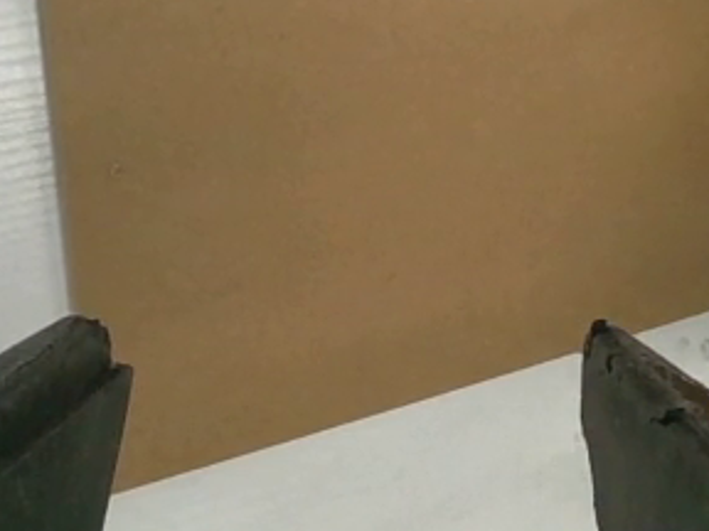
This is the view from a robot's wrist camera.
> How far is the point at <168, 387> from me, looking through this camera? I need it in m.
0.302 meters
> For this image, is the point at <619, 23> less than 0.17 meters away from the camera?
No
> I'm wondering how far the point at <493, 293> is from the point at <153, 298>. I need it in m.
0.115 meters
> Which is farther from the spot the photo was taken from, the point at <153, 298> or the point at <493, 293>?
The point at <493, 293>
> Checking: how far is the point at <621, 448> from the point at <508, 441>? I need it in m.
0.267 meters
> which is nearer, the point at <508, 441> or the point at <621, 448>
The point at <621, 448>
